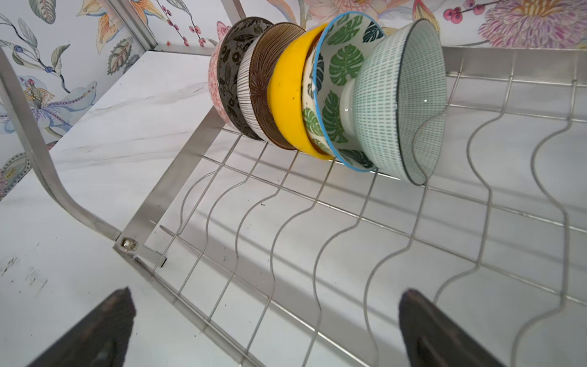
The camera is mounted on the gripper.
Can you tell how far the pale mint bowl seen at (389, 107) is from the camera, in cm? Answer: I'd say 17.0 cm.
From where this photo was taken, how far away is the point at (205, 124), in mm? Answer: About 295 mm from the camera.
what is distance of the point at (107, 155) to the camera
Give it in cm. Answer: The point at (107, 155) sits about 43.4 cm away.
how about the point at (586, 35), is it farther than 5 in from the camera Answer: Yes
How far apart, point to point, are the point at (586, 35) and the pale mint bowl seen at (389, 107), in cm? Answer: I get 27.0 cm.
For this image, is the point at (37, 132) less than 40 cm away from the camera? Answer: Yes
